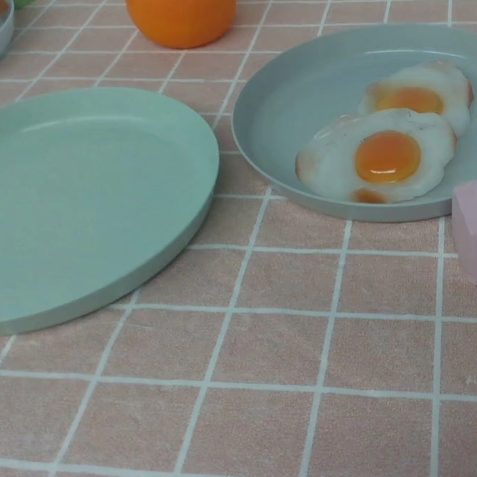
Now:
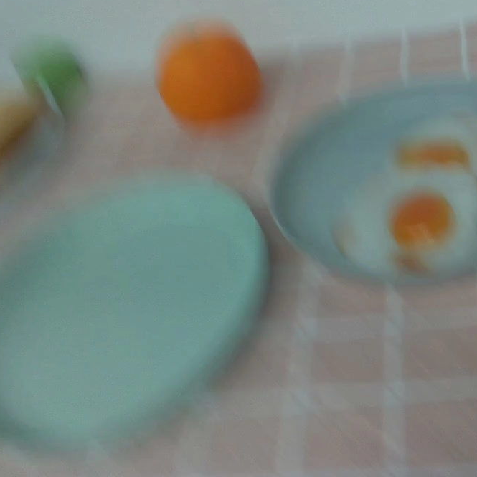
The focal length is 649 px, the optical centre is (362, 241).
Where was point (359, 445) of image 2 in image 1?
[293, 368]
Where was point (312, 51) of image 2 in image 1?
out of view
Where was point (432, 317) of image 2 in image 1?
[385, 253]
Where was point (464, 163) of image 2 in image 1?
[439, 110]
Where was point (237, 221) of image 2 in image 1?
[196, 137]
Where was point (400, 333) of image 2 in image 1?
[350, 265]
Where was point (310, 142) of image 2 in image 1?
[282, 69]
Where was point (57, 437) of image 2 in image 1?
out of view
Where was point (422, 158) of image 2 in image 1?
[396, 99]
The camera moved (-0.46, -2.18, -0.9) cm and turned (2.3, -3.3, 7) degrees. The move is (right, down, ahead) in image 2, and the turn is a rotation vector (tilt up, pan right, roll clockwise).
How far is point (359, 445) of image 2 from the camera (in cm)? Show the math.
Match in image 1: (293, 368)
Lens distortion: small
With the camera's turn undone = (293, 368) rotated by (-2.3, 3.3, -7) degrees = (348, 400)
Shift in y = 400 - 445 = -45 px
Pixels from centre = 400 - 241 = 159 px
Depth = (focal length * move down - pixels from centre * move ahead) / shift = (649 * (-2.18) - 159 * (-0.9)) / (-45) = (-1414.82 - (-143.1)) / (-45) = -1271.72 / (-45) = 28.3 cm
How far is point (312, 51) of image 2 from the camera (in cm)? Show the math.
Match in image 1: out of view, so can't triangulate
Depth by eye ≈ 57.9 cm
